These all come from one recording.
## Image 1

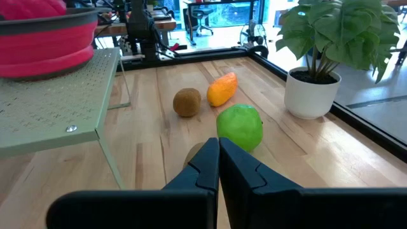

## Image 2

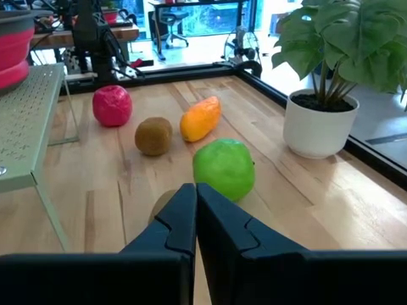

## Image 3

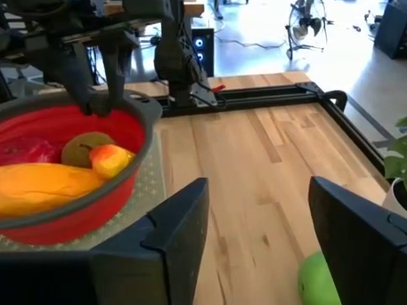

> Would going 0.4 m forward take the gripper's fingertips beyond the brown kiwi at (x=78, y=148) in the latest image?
Yep
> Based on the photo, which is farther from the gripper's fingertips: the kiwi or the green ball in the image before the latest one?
The kiwi
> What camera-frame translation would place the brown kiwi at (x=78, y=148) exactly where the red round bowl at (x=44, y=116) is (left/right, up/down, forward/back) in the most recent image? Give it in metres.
0.071 m left, 0.037 m up, 0.055 m forward
